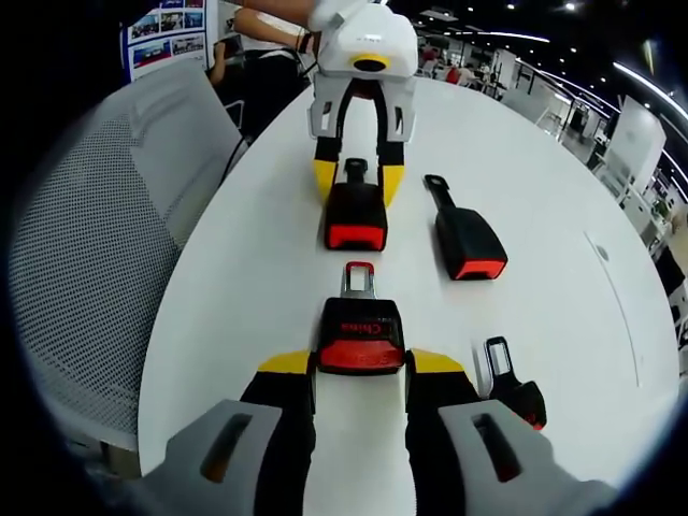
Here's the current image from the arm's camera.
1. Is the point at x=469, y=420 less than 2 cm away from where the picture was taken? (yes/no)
no
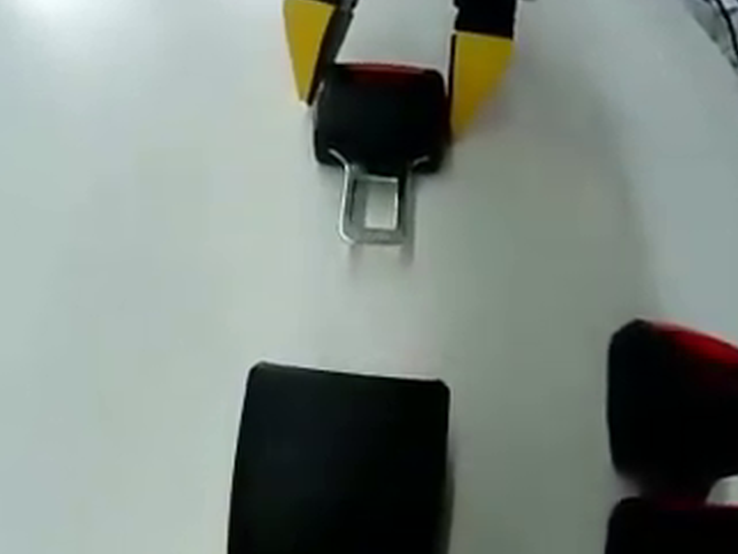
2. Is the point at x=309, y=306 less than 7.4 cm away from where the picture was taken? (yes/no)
no
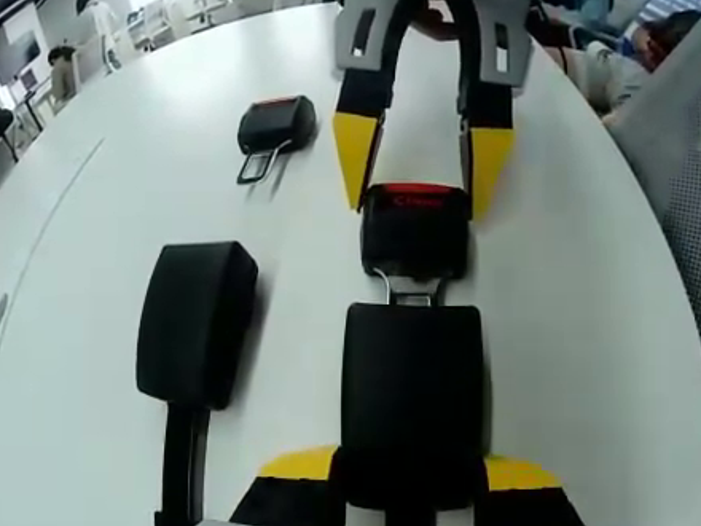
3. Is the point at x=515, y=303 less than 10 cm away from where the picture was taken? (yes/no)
no
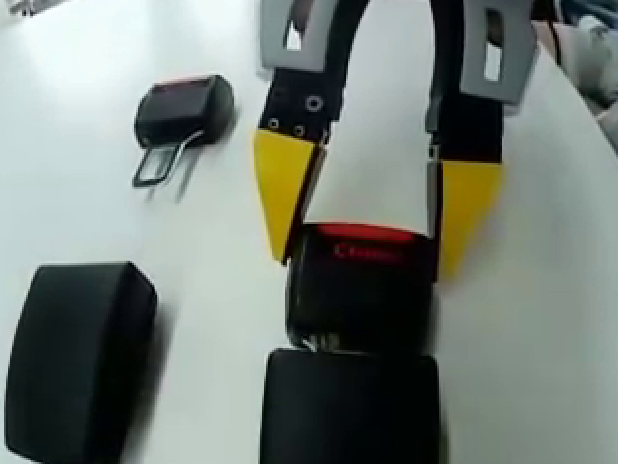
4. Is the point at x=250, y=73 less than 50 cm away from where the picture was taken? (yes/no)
yes
